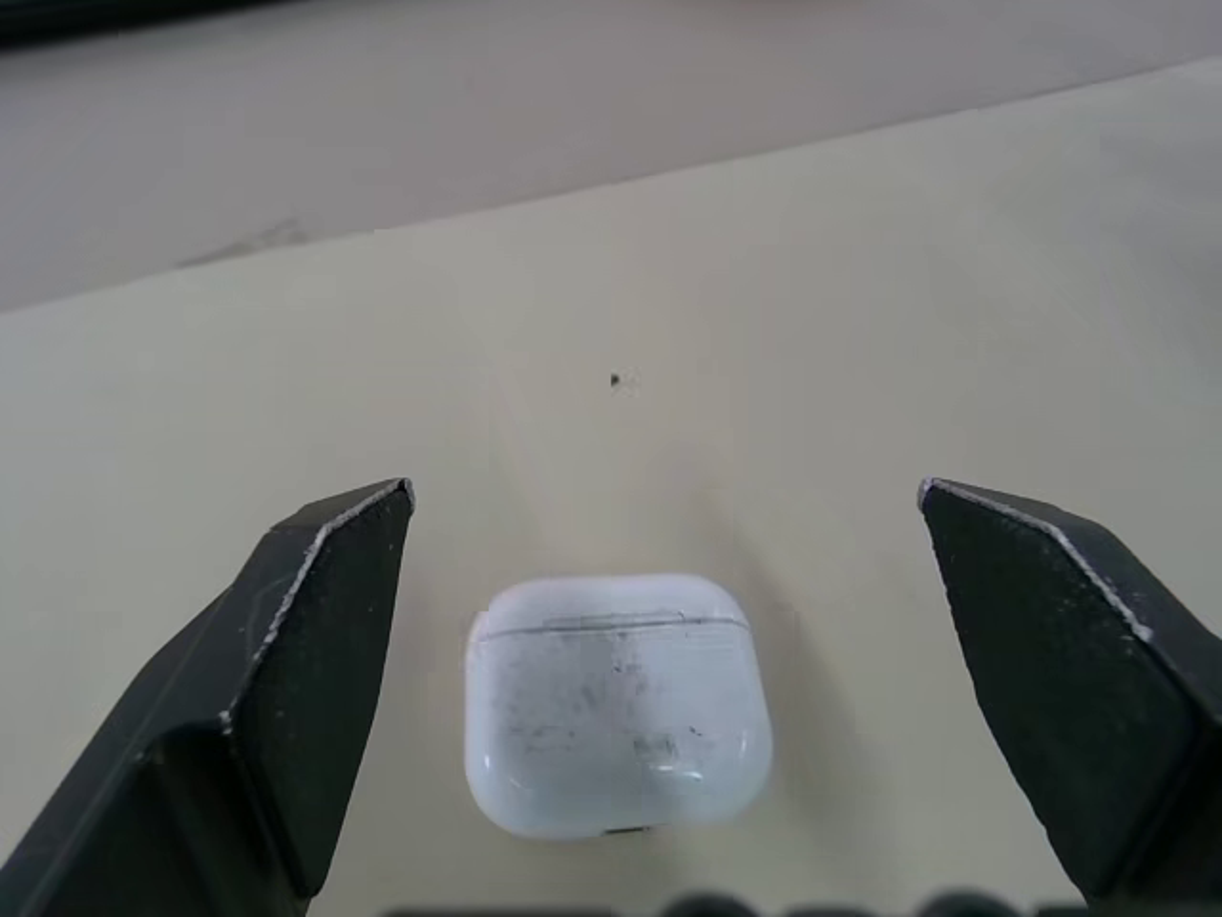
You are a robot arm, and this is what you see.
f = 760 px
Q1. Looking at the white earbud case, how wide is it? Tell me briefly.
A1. Somewhere near 0.052m.

